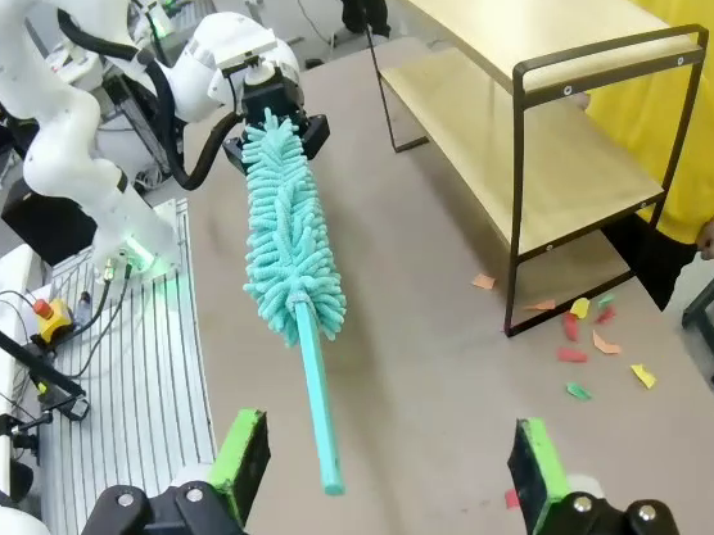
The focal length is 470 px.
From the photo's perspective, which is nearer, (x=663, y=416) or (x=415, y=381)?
(x=663, y=416)

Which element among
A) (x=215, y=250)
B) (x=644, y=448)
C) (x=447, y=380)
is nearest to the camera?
(x=644, y=448)

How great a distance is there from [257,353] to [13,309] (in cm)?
93.4

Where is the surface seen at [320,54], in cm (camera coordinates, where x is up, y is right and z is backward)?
(116.7, -19.7, -238.7)

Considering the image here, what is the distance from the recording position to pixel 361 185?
77.7 centimetres

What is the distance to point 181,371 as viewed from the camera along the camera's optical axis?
2.752 feet

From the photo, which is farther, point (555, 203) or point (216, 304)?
point (216, 304)

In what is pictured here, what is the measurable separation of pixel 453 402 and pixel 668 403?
0.805 feet

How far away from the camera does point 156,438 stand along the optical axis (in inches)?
30.62

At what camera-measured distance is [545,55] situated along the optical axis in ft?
0.844

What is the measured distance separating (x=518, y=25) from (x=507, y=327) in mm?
326

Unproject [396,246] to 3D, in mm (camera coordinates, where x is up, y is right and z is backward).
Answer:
(30, 56, -674)

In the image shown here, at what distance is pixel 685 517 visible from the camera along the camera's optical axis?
336 millimetres

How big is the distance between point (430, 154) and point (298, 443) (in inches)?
19.52

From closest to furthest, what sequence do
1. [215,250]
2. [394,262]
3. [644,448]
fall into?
[644,448] → [394,262] → [215,250]

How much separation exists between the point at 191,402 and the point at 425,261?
0.494 metres

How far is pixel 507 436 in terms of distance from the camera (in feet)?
1.527

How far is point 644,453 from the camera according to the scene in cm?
39.3

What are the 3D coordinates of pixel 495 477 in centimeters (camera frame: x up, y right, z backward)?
(-22.0, 14.6, -44.5)

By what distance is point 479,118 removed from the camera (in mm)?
524

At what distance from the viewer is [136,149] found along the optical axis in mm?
2335

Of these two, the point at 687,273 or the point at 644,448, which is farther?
the point at 687,273

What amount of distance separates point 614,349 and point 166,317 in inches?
32.43
